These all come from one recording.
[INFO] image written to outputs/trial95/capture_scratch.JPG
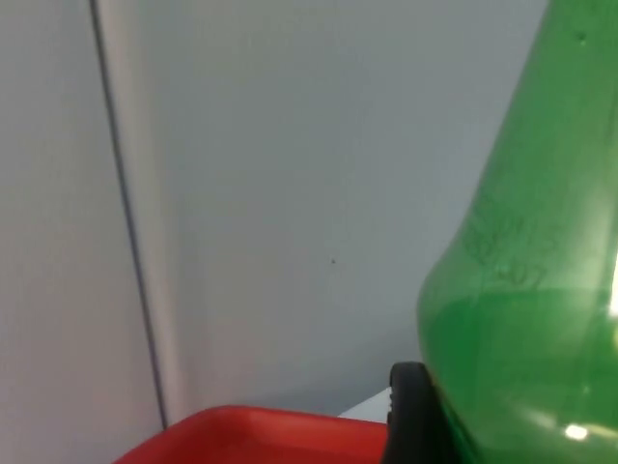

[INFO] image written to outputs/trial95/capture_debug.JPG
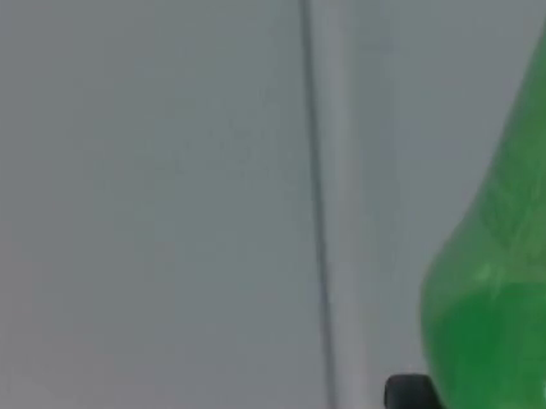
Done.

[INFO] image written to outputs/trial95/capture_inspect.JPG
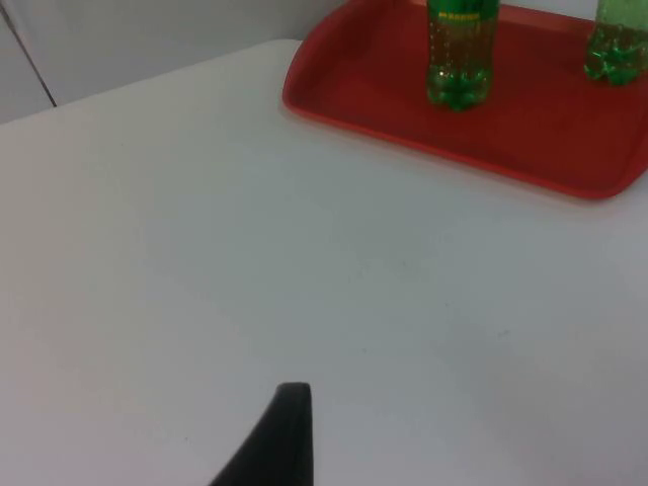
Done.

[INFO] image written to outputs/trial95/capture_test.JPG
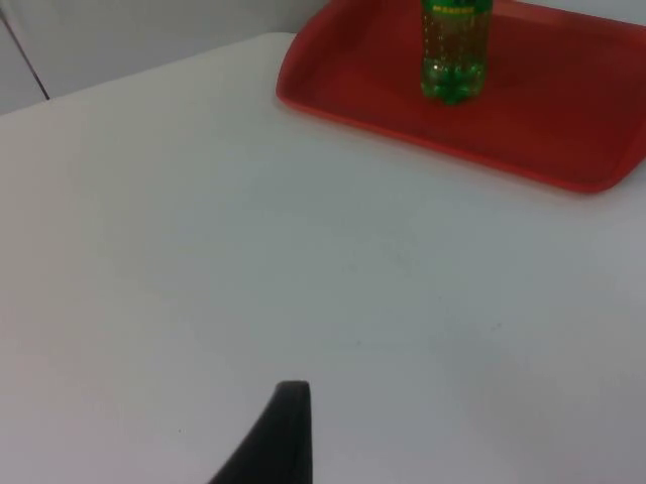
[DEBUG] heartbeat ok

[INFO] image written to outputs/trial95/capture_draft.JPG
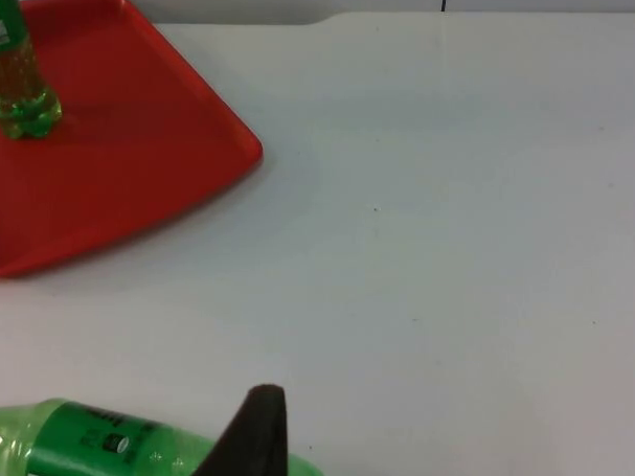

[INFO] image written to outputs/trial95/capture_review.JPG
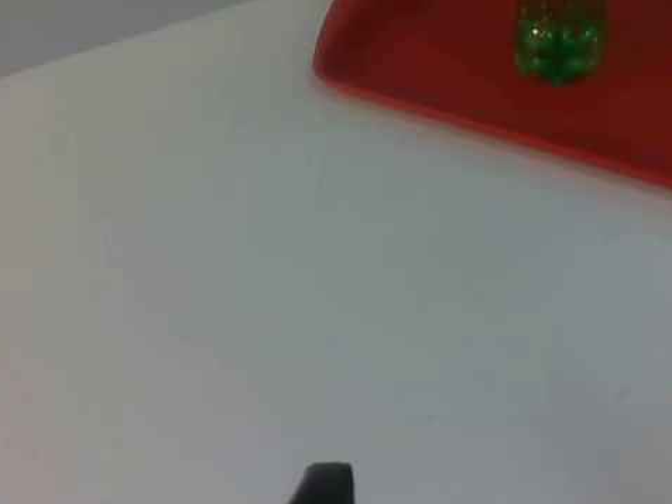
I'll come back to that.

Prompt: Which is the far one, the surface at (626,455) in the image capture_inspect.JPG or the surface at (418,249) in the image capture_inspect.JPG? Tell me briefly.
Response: The surface at (418,249) in the image capture_inspect.JPG is deeper.

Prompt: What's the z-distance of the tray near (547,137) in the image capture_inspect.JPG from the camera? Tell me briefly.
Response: About 582 mm from the camera.

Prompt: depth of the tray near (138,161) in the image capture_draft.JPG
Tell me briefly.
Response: 577 mm from the camera.

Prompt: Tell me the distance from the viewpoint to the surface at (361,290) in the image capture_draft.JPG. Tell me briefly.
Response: Approximately 475 mm.

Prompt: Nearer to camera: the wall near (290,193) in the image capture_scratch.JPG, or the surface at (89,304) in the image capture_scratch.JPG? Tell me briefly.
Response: The surface at (89,304) in the image capture_scratch.JPG sits closer.

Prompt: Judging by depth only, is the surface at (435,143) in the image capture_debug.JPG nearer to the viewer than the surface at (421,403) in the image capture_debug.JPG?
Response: no

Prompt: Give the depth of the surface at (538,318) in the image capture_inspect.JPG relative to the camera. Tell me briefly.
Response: Depth: 460 mm.

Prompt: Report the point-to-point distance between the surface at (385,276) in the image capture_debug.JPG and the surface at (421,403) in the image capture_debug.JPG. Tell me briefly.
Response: They're about 271 mm apart.

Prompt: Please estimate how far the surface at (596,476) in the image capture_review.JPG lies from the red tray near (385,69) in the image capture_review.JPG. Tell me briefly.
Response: 357 mm or so.

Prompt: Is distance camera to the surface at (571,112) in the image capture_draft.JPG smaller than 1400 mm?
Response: yes

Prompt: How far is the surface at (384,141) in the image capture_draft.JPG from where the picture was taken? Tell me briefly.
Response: Its depth is about 585 mm.

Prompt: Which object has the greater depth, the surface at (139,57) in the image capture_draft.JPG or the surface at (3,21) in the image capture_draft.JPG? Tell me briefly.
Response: Looks like the surface at (139,57) in the image capture_draft.JPG.

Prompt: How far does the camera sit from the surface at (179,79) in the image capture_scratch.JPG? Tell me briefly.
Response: Around 251 mm.

